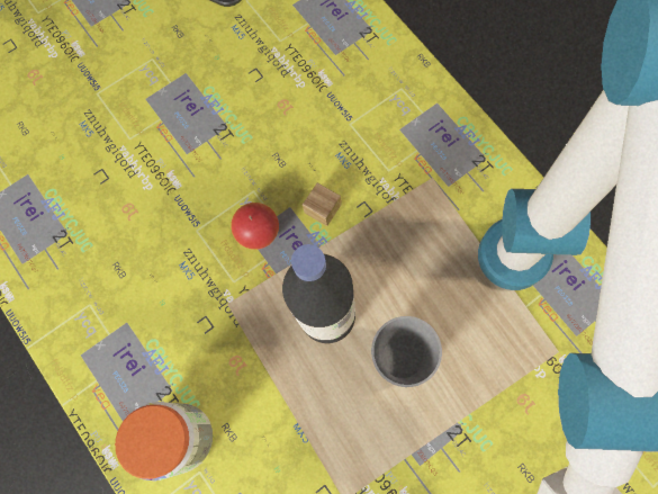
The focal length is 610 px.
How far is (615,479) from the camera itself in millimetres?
482

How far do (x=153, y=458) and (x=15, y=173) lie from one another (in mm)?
489

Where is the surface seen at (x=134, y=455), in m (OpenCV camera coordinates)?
(-0.215, 0.231, 0.686)

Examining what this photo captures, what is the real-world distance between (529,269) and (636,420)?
37.5 cm

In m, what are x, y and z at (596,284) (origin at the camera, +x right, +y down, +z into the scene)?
(0.373, 0.052, 0.822)

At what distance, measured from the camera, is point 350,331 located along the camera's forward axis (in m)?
0.819

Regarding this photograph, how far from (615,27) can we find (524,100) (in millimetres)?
1390

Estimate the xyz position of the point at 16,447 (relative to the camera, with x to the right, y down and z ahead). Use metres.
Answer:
(-0.762, 0.490, 1.530)

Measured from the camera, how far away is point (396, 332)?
30.94 inches

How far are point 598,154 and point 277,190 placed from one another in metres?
0.502

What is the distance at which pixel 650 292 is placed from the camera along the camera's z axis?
410 mm

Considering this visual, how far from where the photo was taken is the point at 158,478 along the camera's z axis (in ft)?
2.281

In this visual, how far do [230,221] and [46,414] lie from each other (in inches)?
38.63

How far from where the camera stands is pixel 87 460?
1.511m

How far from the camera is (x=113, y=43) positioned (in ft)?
3.177

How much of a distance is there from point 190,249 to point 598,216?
3.887 feet

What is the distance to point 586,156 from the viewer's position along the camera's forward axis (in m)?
0.493

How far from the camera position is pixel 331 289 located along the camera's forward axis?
608 millimetres
